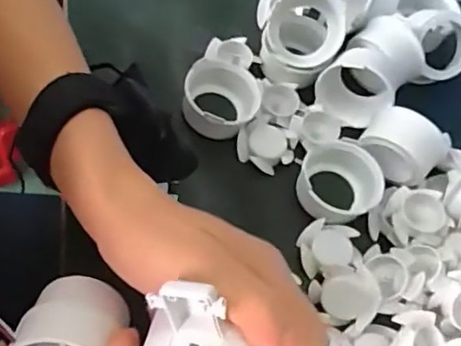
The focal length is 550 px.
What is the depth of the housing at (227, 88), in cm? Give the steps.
Edge pixels: (220, 60), (220, 140)
Physical size ≈ 5.7 cm
Apparent size = 140 − 60 = 80 px
Depth = focal length × physical size / apparent size = 550 × 5.7 / 80 = 39.2 cm
